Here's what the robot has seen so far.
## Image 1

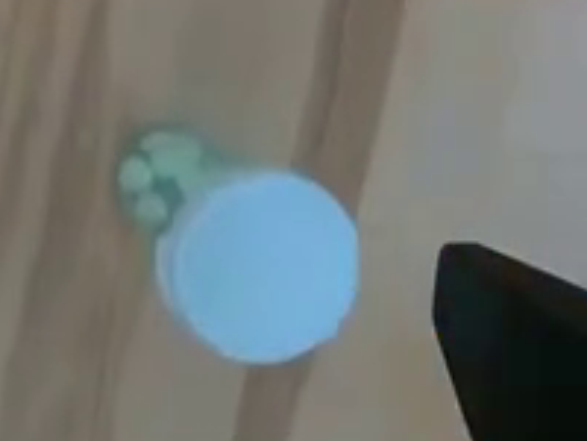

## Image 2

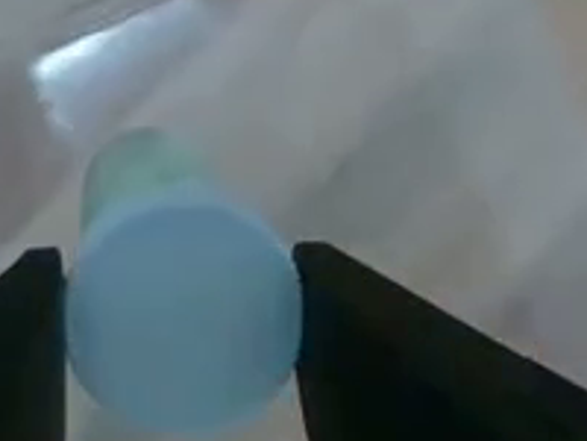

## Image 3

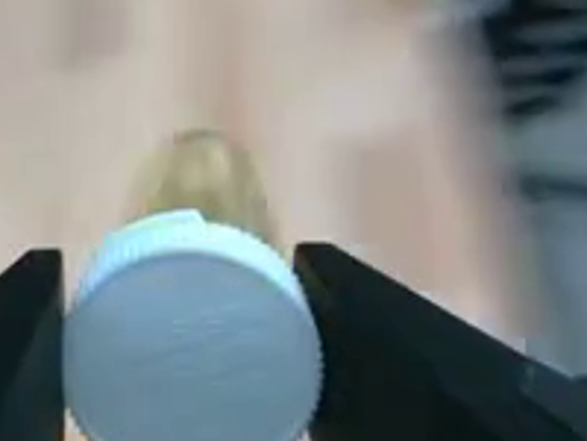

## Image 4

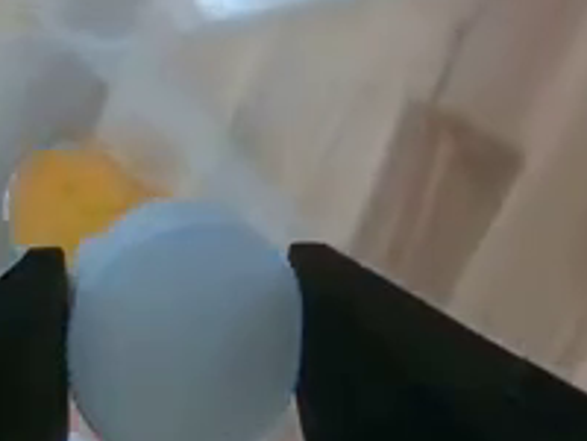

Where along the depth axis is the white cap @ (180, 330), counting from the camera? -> Roughly 9.1cm.
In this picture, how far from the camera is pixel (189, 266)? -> Roughly 9.0cm.
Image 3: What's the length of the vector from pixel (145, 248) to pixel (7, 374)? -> Roughly 1.8cm.
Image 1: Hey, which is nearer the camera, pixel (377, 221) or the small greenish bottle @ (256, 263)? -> The small greenish bottle @ (256, 263).
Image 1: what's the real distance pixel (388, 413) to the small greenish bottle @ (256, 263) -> Roughly 9.7cm.
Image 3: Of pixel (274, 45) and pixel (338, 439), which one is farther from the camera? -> Pixel (274, 45).
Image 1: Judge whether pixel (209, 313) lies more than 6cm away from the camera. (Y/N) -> Y.
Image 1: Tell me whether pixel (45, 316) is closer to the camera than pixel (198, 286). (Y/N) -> N.
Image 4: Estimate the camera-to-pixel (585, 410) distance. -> Roughly 7.3cm.
